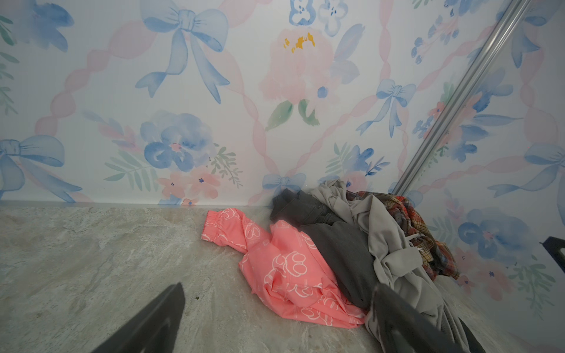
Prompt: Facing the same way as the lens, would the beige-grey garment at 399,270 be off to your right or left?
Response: Right.

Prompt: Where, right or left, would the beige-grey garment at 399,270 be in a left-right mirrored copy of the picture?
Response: Left.

